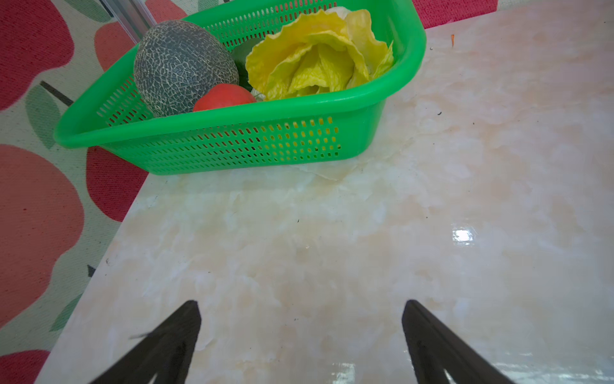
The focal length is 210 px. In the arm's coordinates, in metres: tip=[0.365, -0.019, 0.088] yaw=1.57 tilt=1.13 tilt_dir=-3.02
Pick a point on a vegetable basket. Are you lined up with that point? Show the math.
Vegetable basket: pixel (232, 114)
Spot straight below the gripper: (330, 330)
Offset right in the image ≈ -0.056 m
Offset up in the image ≈ 0.130 m
Image right, in the arm's axes = (cos(yaw), sin(yaw)) = (cos(1.57), sin(1.57)) = (0.001, 1.000)
Image up, in the arm's axes = (-sin(yaw), cos(yaw)) = (-1.000, 0.001)
Move = offset right × image right + offset up × image up = -0.056 × (0.001, 1.000) + 0.130 × (-1.000, 0.001) = (-0.130, -0.056) m
Target = tip + move = (0.365, -0.019) + (-0.130, -0.056) = (0.235, -0.075) m
Length of the move = √((-0.130)² + (-0.056)²) = 0.142 m
Lined up (within 0.02 m)? 0.142 ≥ 0.02, so no
